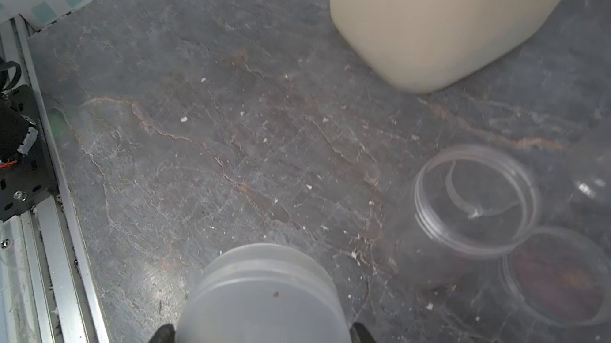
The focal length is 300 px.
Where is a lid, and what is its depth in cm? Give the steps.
Position in the image: (561, 279)
Endpoints: (529, 312), (601, 249)
Size in the image = √((601 - 529)² + (312 - 249)²) = 96 px
Actual size ≈ 7.4 cm
Distance from the camera = focal length × actual size / size in the image = 300 × 7.4 / 96 = 23.1 cm
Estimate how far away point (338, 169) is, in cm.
29.3
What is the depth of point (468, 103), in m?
0.298
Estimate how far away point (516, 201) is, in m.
0.151
